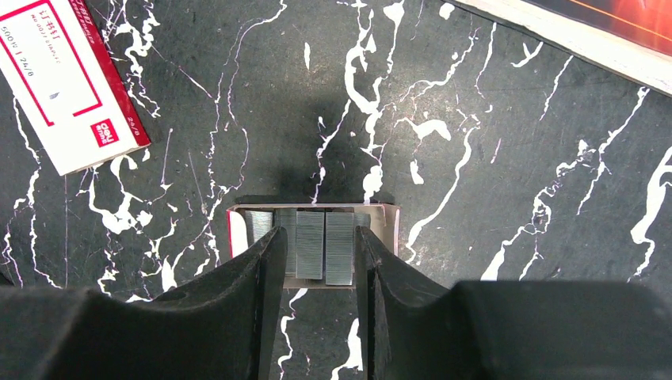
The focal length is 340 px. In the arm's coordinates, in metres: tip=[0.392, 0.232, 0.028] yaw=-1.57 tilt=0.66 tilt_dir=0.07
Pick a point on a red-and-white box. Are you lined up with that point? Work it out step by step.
Red-and-white box: pixel (57, 66)
Spot straight below the gripper: (319, 232)
Gap right in the picture ~ -0.104 m
Gap up in the picture ~ 0.070 m
Picture right, in the arm's axes = (cos(yaw), sin(yaw)) = (cos(-1.57), sin(-1.57)) = (0.001, -1.000)
Picture up, in the arm's axes = (-sin(yaw), cos(yaw)) = (1.000, 0.001)
Move = gap right * picture right + gap up * picture up = -0.104 * (0.001, -1.000) + 0.070 * (1.000, 0.001) = (0.070, 0.104) m
Target = tip + move = (0.392, 0.232) + (0.070, 0.104) = (0.462, 0.336) m
Distance to move = sqrt(0.070**2 + 0.104**2) = 0.125 m
Lined up (within 0.02 m)? 0.125 >= 0.02, so no
